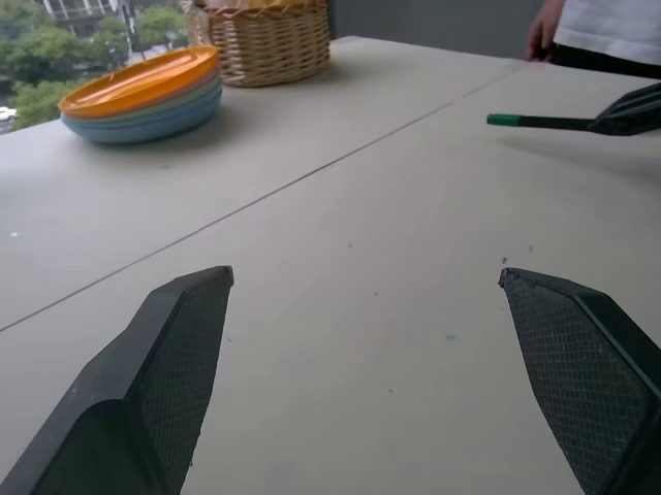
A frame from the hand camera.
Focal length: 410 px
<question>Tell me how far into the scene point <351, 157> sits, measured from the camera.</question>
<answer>37.6 cm</answer>
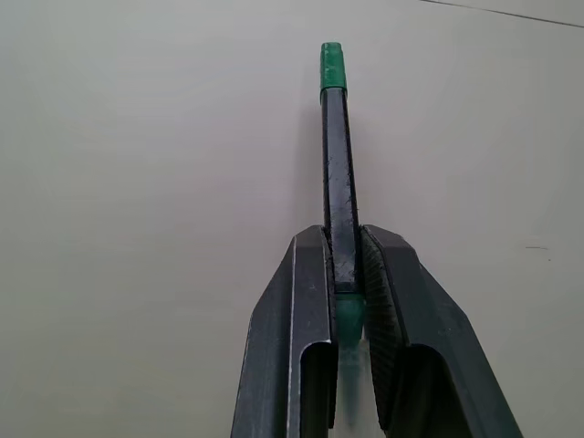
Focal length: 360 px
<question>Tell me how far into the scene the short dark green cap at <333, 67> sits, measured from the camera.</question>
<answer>12.6 cm</answer>
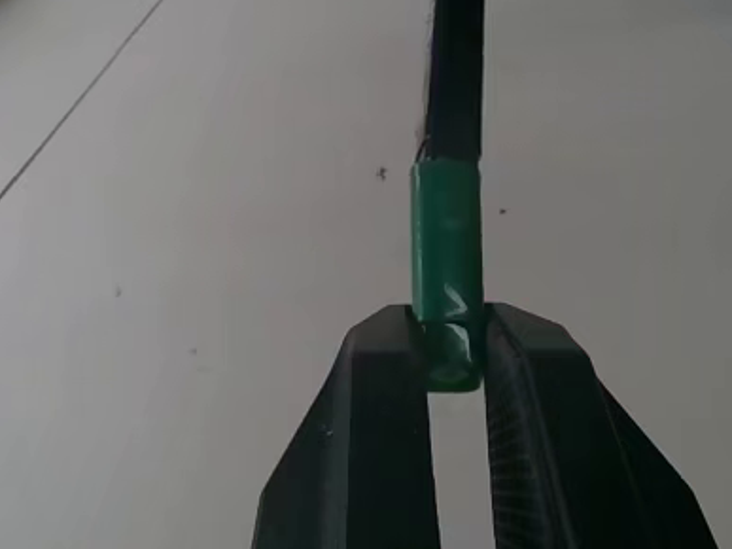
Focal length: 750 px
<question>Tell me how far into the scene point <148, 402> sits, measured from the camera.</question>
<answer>21.1 cm</answer>
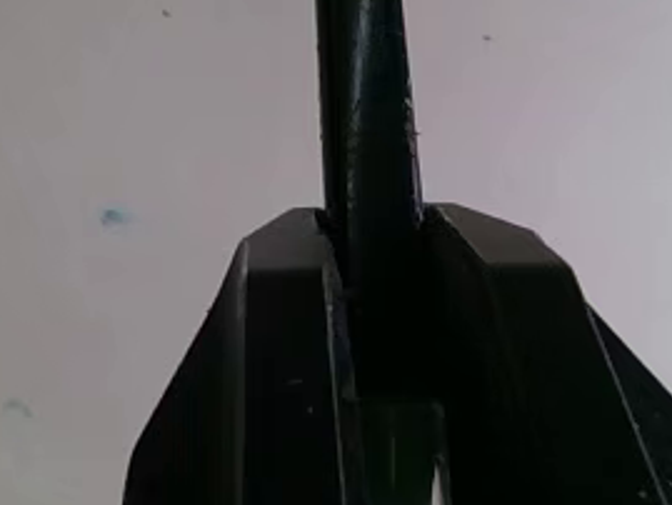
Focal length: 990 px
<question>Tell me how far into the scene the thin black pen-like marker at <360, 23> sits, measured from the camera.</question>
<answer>9.7 cm</answer>
